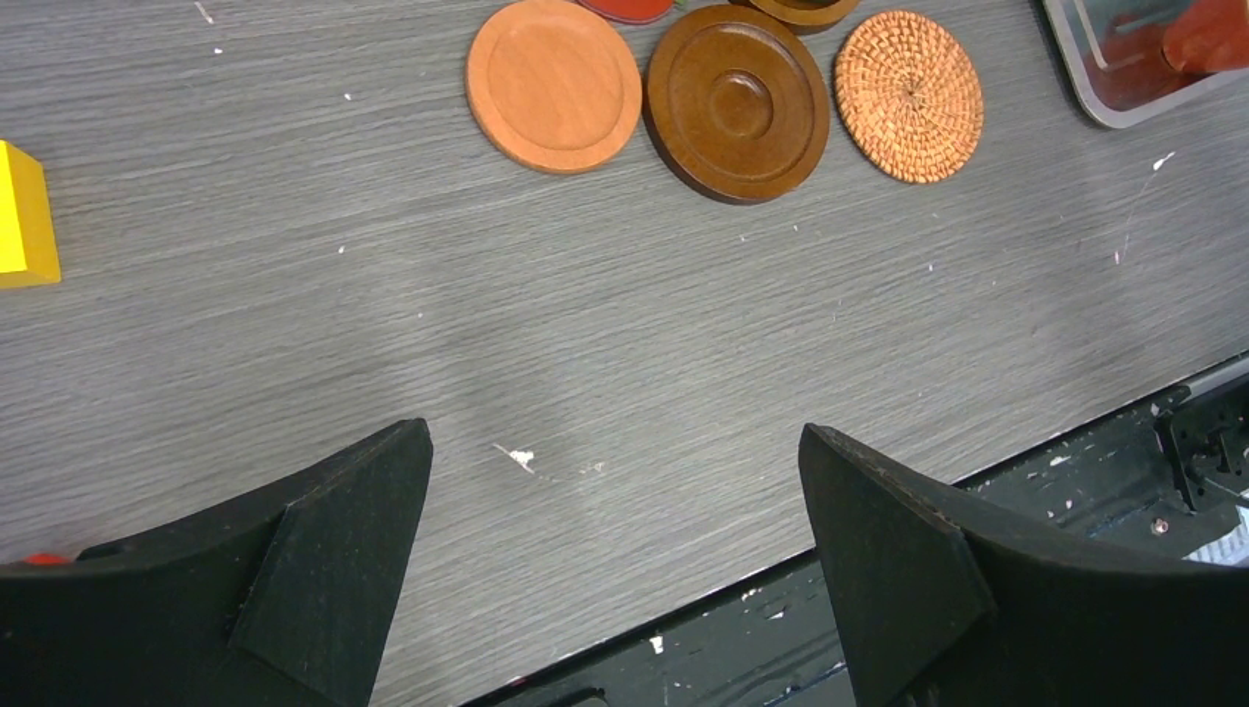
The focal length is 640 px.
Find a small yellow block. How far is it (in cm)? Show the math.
Position in the image: (28, 246)
Opposite edges: (30, 158), (30, 285)
Apparent size = 285 - 158 = 127 px
Physical size ≈ 5.1 cm
Depth = focal length · physical size / apparent size = 640 · 5.1 / 127 = 25.7 cm
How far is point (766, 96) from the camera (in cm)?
35.3
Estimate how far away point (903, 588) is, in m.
0.094
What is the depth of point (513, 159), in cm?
31.5
